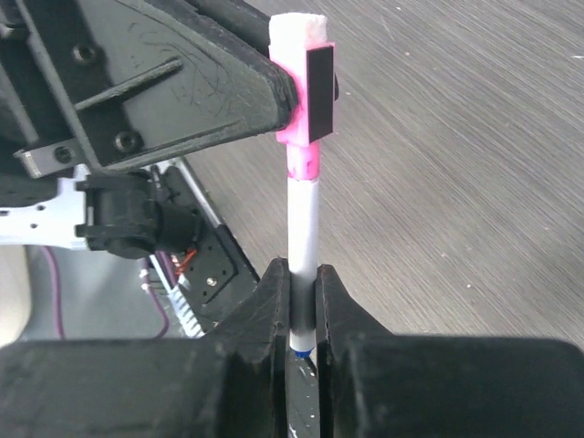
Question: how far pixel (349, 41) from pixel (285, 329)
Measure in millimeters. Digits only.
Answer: 432

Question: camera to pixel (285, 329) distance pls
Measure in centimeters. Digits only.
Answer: 8.3

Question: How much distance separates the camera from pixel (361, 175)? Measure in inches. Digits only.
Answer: 16.2

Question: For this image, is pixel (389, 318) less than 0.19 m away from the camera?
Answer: no

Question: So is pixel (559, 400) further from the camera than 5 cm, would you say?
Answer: no

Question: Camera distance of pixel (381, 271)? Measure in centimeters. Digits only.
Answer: 38.4

